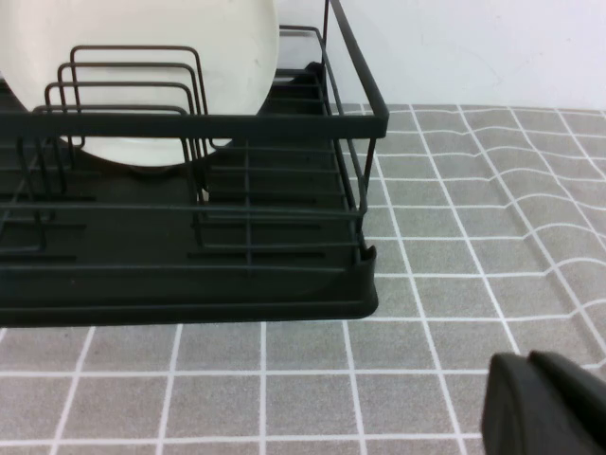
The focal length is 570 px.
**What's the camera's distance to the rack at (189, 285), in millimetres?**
340 mm

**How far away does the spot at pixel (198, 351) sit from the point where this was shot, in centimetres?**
32.3 cm

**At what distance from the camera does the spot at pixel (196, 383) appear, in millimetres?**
307 mm

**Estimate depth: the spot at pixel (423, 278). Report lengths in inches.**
15.0 in

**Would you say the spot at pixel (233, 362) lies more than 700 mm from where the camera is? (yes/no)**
No

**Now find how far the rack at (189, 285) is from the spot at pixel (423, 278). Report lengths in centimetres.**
15.3 cm

